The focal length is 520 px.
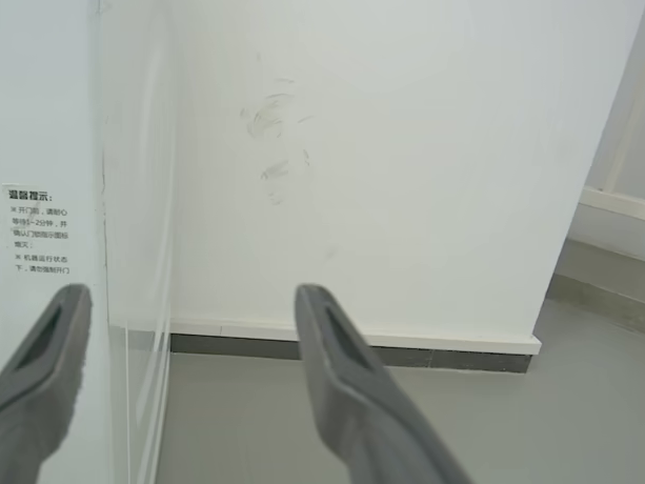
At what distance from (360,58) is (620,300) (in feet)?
2.985

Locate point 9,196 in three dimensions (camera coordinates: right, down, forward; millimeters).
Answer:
(-156, -25, 236)

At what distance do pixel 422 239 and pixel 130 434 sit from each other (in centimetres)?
66.9

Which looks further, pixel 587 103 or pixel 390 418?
pixel 587 103

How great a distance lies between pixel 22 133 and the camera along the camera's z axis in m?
0.226

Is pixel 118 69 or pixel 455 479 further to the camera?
pixel 118 69

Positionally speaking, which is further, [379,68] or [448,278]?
[448,278]

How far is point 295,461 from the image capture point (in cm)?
78.7

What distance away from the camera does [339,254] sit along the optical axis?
0.950m

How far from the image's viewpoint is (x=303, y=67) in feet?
2.690

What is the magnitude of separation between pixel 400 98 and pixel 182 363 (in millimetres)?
597

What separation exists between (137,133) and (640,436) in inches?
38.87

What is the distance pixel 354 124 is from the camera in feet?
2.841

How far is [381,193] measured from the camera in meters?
0.916

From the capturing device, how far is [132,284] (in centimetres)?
36.1

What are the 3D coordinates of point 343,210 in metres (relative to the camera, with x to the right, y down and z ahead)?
(0.032, -0.052, 0.919)

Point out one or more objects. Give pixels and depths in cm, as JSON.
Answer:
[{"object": "white wall", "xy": [408, 108], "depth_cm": 87.0}]

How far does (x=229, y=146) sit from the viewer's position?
33.42 inches
